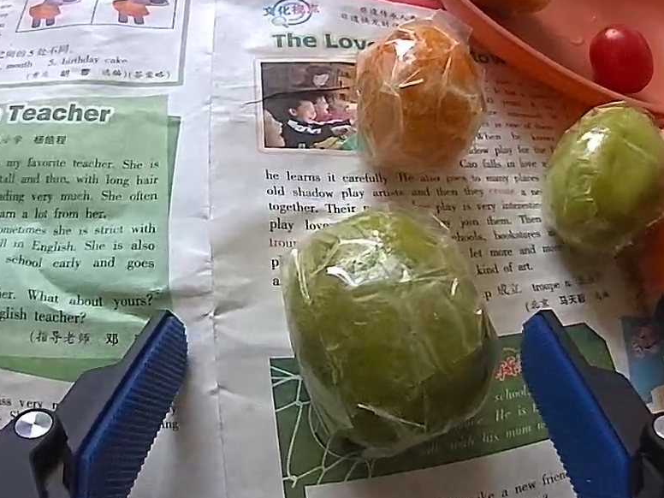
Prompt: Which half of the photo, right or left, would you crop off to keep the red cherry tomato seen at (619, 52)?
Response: left

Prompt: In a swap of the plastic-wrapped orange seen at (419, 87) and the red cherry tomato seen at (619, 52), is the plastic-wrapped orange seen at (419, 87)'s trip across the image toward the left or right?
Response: right

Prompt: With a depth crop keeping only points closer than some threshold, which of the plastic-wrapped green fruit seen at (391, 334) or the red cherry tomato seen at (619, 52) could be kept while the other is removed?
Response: the plastic-wrapped green fruit

